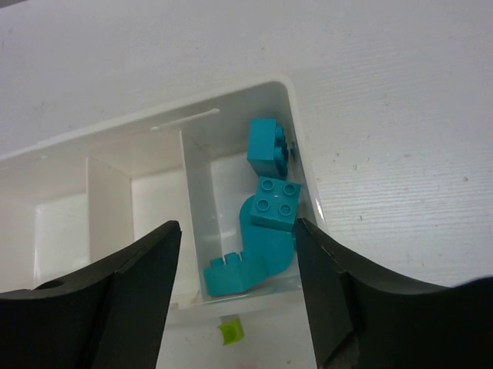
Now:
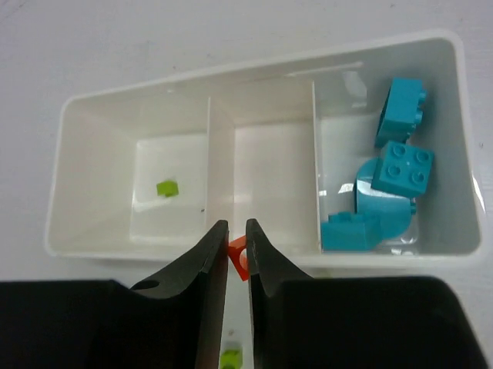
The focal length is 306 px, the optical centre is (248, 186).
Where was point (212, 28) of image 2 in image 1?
[104, 85]
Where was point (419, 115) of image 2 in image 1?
[278, 151]
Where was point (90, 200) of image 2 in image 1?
out of view
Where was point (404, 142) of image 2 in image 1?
[281, 175]
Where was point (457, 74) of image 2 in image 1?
[292, 113]
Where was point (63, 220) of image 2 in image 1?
out of view
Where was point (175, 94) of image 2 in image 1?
[50, 159]
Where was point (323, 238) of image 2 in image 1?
[207, 285]
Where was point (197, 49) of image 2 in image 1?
[91, 107]
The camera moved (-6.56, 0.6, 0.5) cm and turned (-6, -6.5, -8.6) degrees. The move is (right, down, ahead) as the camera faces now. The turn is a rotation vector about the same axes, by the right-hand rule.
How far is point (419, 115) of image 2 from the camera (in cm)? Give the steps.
Match in image 1: (278, 151)
Lens distortion: small
Without the rotation = (278, 151) rotated by (6, 6.5, 8.6) degrees = (322, 125)
Parallax in x = 322 − 419 = -97 px
Pixels from centre = 322 − 248 = 74 px
Depth = (focal length × move right − pixels from centre × move ahead) / parallax = (306 × (-6.56) − 74 × 0.5) / (-97) = (-2007.36 − 37) / (-97) = -2044.36 / (-97) = 21.1 cm
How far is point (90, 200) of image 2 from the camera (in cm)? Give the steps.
Match in image 1: out of view, so can't triangulate
Estimated depth ≈ 29.1 cm
